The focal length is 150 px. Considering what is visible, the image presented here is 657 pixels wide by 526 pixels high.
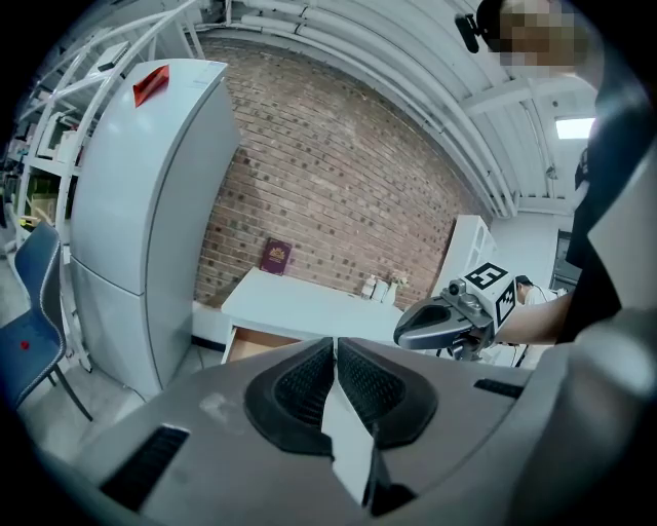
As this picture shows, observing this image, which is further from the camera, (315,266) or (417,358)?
(315,266)

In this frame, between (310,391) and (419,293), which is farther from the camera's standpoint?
(419,293)

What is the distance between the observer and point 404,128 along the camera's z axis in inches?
43.44

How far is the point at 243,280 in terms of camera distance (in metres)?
0.707

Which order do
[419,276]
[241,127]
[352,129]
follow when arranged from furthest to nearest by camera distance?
[419,276] → [352,129] → [241,127]

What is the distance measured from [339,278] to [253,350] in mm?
782

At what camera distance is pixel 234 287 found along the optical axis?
0.962m

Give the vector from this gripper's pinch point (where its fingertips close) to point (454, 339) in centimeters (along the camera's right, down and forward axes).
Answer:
(16.5, 5.5, 6.1)

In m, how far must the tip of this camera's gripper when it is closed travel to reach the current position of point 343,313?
0.737

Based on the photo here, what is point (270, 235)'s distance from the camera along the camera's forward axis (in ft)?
3.197

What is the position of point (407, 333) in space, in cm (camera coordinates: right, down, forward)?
(10.3, 9.7, 18.8)

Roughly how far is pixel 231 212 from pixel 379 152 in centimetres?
119.3

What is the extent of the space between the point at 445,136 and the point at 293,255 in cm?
186.7

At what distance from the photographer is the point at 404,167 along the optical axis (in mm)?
1186

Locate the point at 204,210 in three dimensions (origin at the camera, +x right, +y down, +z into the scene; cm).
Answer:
(-68.1, -28.2, 68.3)

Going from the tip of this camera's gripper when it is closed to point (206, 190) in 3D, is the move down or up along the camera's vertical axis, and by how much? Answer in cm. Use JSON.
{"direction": "up", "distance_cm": 41.8}

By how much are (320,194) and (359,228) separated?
0.386 m

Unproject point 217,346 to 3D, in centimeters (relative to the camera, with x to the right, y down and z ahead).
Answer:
(-85.0, 63.2, 92.7)

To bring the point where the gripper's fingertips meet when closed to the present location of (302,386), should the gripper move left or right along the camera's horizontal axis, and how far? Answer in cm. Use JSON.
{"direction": "left", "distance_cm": 2.2}

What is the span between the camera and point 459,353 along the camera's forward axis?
0.608 feet

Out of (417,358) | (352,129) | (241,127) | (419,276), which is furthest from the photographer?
(419,276)

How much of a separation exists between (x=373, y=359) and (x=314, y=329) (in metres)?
0.542

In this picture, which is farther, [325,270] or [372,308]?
[325,270]

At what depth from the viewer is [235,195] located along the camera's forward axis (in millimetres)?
849

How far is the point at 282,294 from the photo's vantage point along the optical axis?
2.497 ft

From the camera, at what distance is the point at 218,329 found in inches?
36.96

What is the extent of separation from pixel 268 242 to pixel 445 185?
1.862 m
